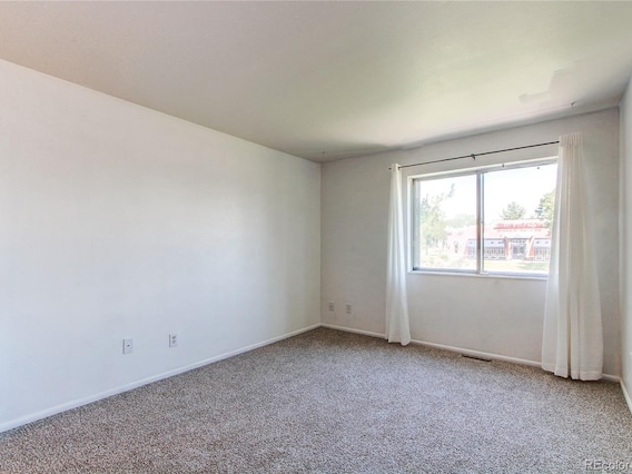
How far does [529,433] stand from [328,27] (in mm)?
2704

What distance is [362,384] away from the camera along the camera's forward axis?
299cm

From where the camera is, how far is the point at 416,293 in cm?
422

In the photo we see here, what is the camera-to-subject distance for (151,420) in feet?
7.57

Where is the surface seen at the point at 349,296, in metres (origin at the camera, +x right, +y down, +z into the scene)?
(0.45, 0.80, 4.73)

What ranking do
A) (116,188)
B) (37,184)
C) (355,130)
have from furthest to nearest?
(355,130), (116,188), (37,184)

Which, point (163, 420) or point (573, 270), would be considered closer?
point (163, 420)

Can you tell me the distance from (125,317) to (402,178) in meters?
3.32

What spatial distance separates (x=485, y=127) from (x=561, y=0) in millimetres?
1930

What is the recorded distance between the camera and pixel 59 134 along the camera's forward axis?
2395 mm

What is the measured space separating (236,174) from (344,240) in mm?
1770

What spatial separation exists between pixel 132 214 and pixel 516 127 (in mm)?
3705

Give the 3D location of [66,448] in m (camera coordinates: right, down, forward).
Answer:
(-1.45, 1.23, 1.96)

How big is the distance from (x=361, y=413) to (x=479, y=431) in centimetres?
75

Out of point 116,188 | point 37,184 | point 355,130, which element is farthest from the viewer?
point 355,130

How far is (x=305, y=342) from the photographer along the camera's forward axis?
4.20 metres

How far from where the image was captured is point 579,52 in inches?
86.6

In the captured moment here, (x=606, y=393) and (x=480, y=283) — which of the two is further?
(x=480, y=283)

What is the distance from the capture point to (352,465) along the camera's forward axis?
1.89 metres

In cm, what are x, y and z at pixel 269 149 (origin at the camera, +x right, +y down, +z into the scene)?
(-57, -106, 421)

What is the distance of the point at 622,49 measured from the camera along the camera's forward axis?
218cm

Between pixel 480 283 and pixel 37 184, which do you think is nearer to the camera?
pixel 37 184

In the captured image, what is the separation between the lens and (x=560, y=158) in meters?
3.26
